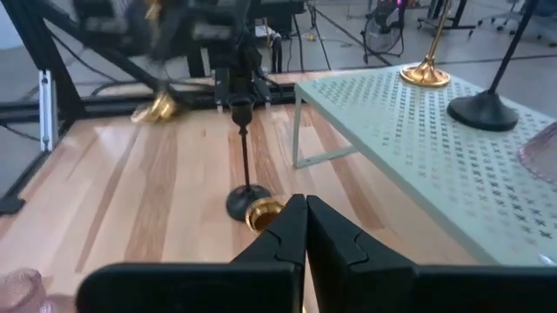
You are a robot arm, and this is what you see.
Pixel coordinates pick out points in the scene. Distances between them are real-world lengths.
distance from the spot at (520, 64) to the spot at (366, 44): 1.653 metres.
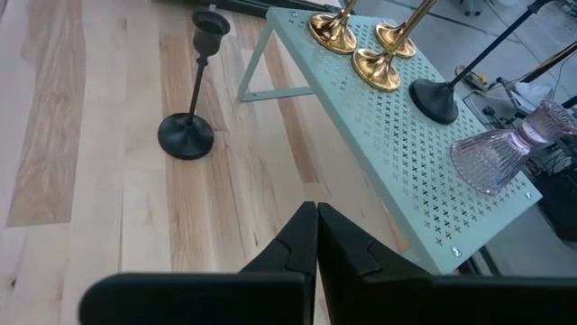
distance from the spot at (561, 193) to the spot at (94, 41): 2.985 metres.
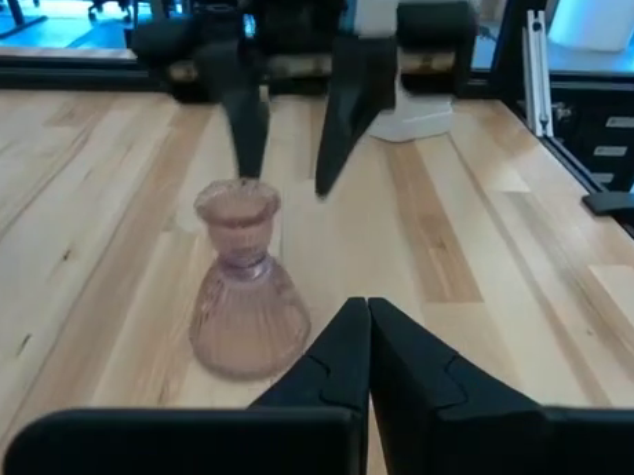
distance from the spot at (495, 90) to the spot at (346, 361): 0.615 metres.
